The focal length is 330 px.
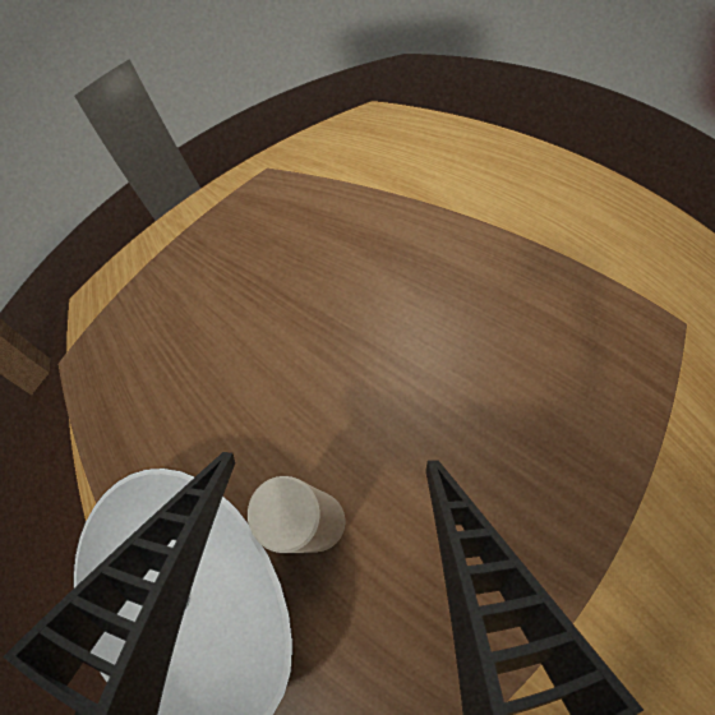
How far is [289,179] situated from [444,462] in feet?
1.198

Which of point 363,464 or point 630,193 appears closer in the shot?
point 363,464

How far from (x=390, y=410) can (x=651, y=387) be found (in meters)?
0.169

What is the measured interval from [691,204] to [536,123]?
114.8cm

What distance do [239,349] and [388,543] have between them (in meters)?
0.167

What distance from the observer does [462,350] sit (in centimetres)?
19.6

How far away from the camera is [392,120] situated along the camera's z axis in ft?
1.389

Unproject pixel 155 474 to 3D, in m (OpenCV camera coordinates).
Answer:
(-0.112, 0.065, 0.154)

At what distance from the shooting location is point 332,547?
15.3 cm

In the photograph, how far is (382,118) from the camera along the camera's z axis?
438 millimetres

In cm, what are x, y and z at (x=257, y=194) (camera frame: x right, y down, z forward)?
(-12.3, -20.0, 36.4)

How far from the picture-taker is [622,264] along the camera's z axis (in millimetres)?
204

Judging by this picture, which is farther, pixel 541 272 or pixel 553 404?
pixel 541 272

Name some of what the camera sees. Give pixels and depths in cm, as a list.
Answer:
- bowl (218, 610): 13.7 cm
- cylinder (294, 516): 12.4 cm

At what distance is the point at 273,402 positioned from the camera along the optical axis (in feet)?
0.674

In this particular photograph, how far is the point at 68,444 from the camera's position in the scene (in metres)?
1.065

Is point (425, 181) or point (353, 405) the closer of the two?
point (353, 405)

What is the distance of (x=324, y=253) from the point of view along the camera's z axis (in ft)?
0.887
